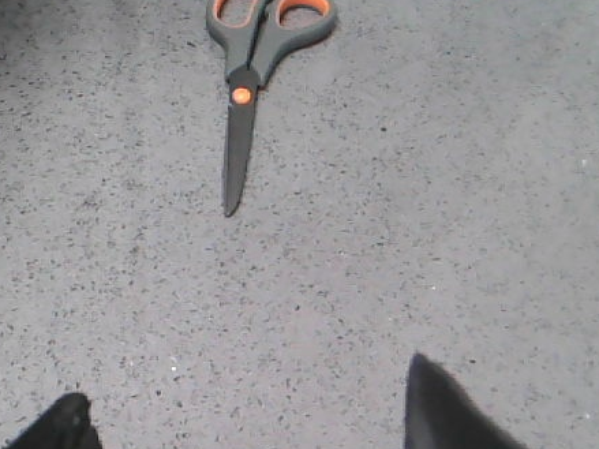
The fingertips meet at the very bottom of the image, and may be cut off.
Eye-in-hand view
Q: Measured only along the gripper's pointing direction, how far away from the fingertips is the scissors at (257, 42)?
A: ~12.6 inches
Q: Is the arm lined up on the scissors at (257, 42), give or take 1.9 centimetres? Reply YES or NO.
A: NO
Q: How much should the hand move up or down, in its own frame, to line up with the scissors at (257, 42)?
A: 1.9 inches up
